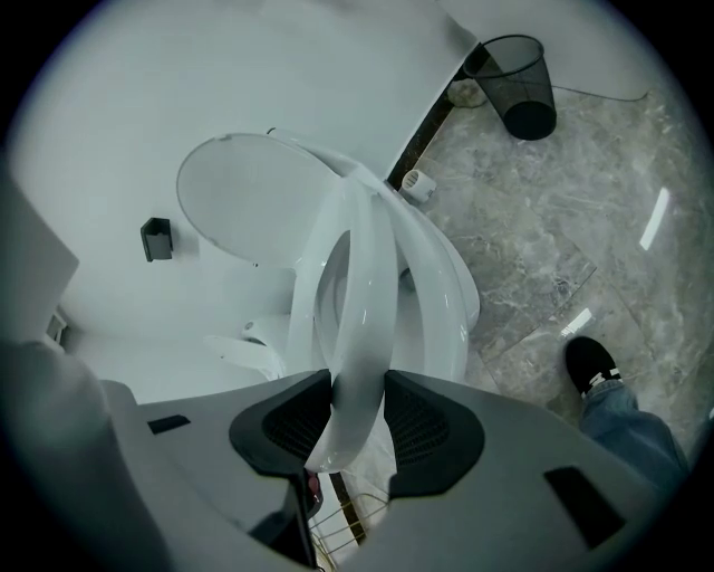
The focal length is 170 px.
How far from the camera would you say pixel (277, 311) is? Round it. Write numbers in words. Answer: One hundred sixteen centimetres
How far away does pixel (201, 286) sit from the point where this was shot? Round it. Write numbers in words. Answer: Seventy-seven centimetres
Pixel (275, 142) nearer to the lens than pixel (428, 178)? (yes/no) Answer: Yes
